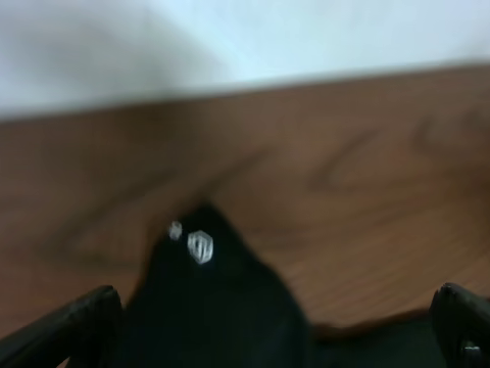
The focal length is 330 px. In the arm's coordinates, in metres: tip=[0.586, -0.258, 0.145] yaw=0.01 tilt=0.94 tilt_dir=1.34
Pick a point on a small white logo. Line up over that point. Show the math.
Small white logo: at (199, 240)
Going straight down, the gripper lands at: (208, 323)
Gap right in the picture ≈ -0.011 m
Gap up in the picture ≈ 0.055 m
Picture right, in the arm's axes = (cos(yaw), sin(yaw)) = (cos(0.01), sin(0.01)) = (1.000, 0.010)
Picture up, in the arm's axes = (-sin(yaw), cos(yaw)) = (-0.010, 1.000)
Move = gap right × picture right + gap up × picture up = -0.011 × (1.000, 0.010) + 0.055 × (-0.010, 1.000) = (-0.012, 0.055) m
Target = tip + move = (0.586, -0.258) + (-0.012, 0.055) = (0.574, -0.203) m
Distance to move = √((-0.012)² + 0.055²) = 0.056 m
Lined up before moving (within 0.02 m)? 0.056 ≥ 0.02, so no
